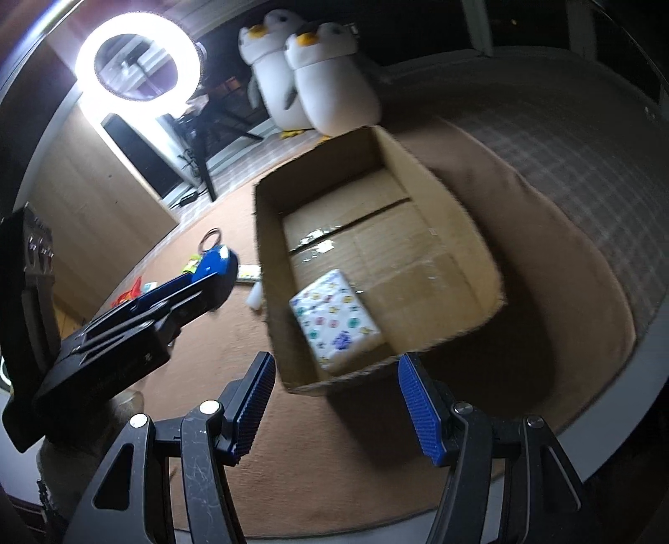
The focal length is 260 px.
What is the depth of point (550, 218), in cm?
19.9
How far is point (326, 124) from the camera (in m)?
0.34
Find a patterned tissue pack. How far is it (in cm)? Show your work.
Position in the image: (335, 318)
Edges: (305, 338), (362, 303)
Apparent size = √((362 − 305)² + (338 − 303)²) = 67 px
True size ≈ 5.5 cm
Distance = focal length × true size ÷ apparent size = 260 × 5.5 ÷ 67 = 21.3 cm
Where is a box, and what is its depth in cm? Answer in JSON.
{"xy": [418, 168], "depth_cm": 21.6}
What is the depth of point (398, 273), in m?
0.24
